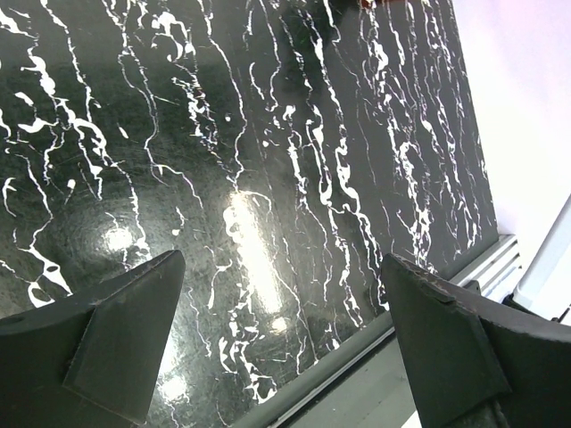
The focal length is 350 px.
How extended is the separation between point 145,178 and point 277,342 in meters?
0.214

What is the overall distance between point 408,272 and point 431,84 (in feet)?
1.839

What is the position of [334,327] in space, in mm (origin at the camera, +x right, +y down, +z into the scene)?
(57, 134, 423)

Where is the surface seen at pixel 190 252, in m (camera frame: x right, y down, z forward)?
(-0.089, 0.033, 0.321)

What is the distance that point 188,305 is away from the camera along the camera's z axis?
0.317 meters

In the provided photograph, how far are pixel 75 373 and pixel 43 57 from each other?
28.0cm

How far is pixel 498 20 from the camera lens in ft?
2.130

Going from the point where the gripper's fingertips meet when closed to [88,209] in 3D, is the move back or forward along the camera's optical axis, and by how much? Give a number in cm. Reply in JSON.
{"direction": "forward", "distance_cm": 12.5}

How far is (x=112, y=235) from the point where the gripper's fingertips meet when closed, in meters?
0.194

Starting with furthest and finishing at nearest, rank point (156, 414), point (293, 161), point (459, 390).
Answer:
point (293, 161) → point (156, 414) → point (459, 390)

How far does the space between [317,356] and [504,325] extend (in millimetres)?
359

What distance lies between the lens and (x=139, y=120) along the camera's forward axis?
301 mm

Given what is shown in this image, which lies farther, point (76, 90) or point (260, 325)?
point (260, 325)

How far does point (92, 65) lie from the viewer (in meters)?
0.281

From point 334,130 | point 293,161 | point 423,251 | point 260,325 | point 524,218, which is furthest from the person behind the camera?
point 524,218

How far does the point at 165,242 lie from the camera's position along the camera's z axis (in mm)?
308

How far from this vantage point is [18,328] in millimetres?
66

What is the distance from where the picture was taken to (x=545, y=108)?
0.637 m

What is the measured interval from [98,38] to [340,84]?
282mm

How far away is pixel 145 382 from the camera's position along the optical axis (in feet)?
0.367

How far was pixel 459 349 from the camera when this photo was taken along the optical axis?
0.086 metres

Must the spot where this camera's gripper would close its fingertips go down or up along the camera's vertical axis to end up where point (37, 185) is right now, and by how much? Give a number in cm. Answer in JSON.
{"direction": "up", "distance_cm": 4.3}

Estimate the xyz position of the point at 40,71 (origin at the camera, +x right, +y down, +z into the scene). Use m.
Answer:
(-0.186, -0.110, 0.260)

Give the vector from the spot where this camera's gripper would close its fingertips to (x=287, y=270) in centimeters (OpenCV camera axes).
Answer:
(0.3, 4.0, 23.7)

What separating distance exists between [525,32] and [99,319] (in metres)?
0.809

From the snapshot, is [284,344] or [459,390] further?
[284,344]

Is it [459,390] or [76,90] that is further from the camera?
[76,90]
